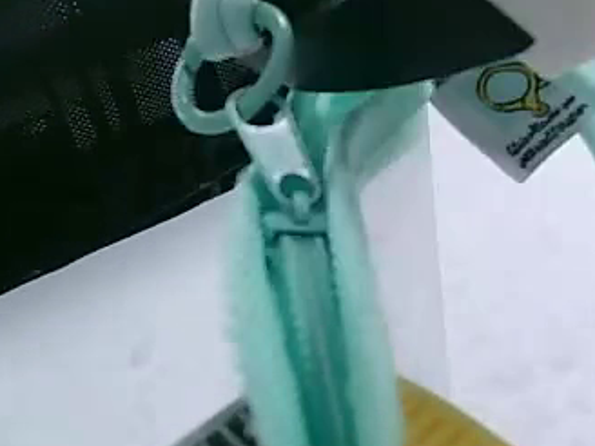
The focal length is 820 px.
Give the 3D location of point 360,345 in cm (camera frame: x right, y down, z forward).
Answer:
(0.9, 1.7, 11.2)

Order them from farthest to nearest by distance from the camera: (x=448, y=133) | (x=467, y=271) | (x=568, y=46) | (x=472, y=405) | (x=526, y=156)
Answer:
(x=448, y=133) → (x=467, y=271) → (x=472, y=405) → (x=526, y=156) → (x=568, y=46)

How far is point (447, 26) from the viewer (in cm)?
12.0

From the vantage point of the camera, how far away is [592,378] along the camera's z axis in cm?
34.9

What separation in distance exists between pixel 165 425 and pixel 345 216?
29.1 cm

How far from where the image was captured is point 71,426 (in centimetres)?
40.9

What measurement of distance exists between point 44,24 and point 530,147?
0.446m

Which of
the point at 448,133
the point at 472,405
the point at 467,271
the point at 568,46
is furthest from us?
the point at 448,133

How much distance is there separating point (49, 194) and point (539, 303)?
1.368 ft

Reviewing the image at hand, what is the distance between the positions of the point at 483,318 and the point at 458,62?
0.291 meters

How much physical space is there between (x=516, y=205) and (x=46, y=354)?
0.898ft

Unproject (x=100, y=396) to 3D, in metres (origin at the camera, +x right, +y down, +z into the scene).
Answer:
(-0.097, 0.086, 0.421)

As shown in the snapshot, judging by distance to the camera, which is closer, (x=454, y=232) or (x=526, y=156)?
(x=526, y=156)

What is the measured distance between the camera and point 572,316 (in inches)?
15.08

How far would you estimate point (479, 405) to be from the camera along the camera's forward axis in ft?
1.159

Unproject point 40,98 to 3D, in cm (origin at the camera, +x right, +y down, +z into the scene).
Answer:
(-18.3, -8.9, 61.3)

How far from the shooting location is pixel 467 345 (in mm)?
386

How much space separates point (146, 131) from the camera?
676 mm

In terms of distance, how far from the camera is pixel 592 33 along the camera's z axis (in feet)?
0.368

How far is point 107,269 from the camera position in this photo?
1.694 ft

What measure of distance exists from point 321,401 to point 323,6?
2.63 inches

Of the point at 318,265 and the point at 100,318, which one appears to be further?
the point at 100,318

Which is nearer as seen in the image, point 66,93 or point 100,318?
point 100,318
